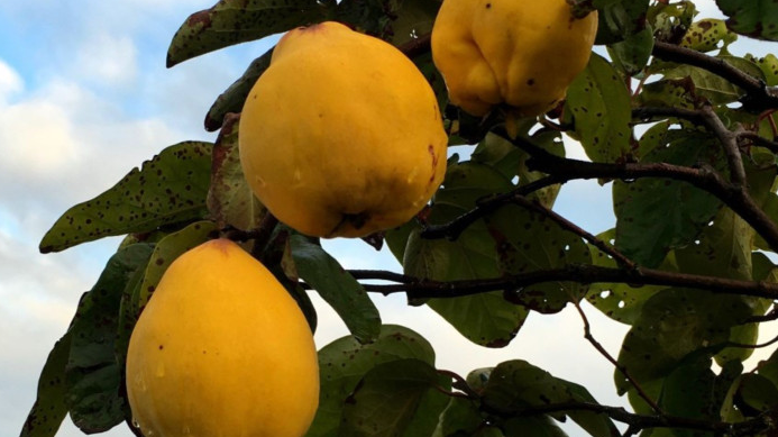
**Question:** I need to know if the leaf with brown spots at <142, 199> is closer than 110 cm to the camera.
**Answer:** yes

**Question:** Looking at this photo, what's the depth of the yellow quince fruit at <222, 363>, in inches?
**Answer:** 22.3 in or so.

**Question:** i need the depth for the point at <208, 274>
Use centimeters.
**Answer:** Maybe 58.9 cm.

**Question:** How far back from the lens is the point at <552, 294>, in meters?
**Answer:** About 0.925 m.

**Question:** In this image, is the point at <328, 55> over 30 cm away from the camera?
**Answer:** yes

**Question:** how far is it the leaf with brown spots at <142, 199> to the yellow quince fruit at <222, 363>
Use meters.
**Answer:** Somewhere around 0.182 m.

